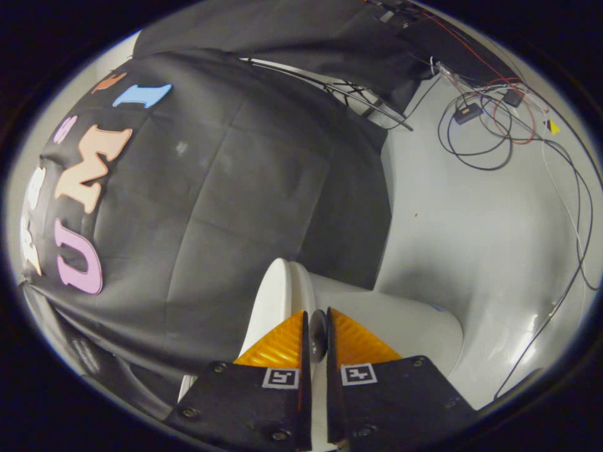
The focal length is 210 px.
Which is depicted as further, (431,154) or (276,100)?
(276,100)

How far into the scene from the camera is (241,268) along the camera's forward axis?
0.609 metres

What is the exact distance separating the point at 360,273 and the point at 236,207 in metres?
0.463

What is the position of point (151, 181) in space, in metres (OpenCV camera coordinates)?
(-0.487, -0.171, 0.523)

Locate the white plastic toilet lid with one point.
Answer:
(272, 301)

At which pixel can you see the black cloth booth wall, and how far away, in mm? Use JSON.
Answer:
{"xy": [220, 188], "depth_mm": 589}

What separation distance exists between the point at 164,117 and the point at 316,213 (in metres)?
0.704

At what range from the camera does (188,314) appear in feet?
1.827

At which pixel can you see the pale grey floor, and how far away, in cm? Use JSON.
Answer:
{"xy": [473, 220], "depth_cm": 34.0}

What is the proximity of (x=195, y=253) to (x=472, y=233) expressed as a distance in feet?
2.434

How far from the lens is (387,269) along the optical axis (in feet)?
2.019

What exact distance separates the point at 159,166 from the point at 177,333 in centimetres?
66.0

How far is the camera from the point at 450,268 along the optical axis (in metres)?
0.373

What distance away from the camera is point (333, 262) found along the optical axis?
646mm

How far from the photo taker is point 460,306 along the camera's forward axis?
30.2 centimetres

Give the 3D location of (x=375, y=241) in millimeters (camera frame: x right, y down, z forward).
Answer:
(254, 59, 670)

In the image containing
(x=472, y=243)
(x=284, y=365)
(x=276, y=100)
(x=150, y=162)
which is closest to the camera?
(x=284, y=365)

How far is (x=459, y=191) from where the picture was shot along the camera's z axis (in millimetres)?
399

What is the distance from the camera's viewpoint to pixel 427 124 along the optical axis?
567mm

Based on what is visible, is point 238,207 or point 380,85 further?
point 380,85
